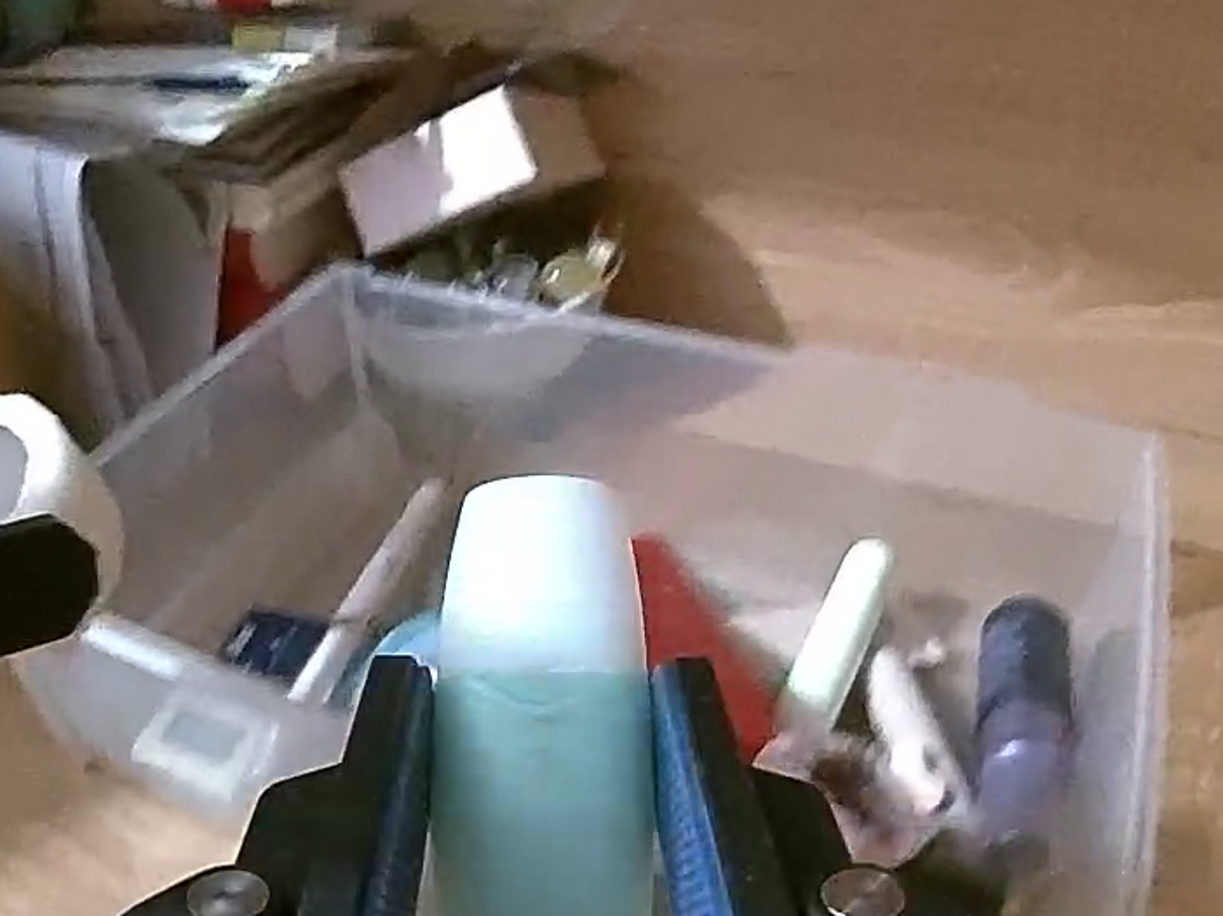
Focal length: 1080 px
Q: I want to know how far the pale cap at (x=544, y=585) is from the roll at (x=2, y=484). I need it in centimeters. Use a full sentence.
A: Taking depth into account, the pale cap and the roll are 9.9 cm apart.
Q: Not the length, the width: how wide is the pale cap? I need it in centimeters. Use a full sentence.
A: The span of the pale cap from edge to edge is 2.2 cm.
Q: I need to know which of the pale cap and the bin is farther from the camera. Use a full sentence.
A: Measured from the camera, the farther of the pale cap and the bin is the bin.
